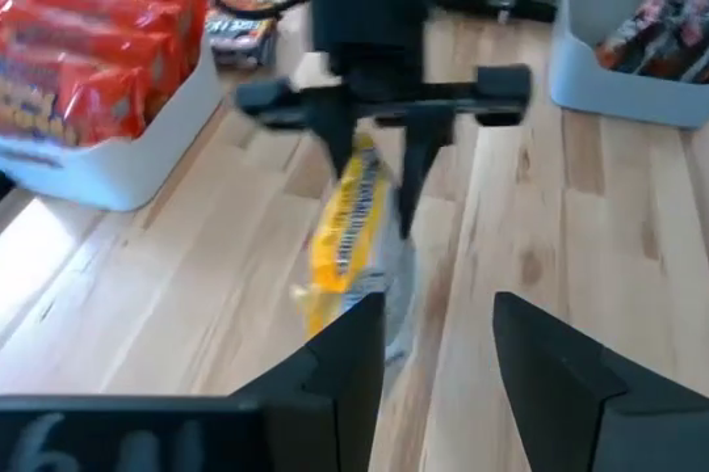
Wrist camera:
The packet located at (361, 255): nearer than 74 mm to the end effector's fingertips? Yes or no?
no

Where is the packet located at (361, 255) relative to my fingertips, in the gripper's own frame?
35 mm to the left, 30 mm down, 113 mm forward

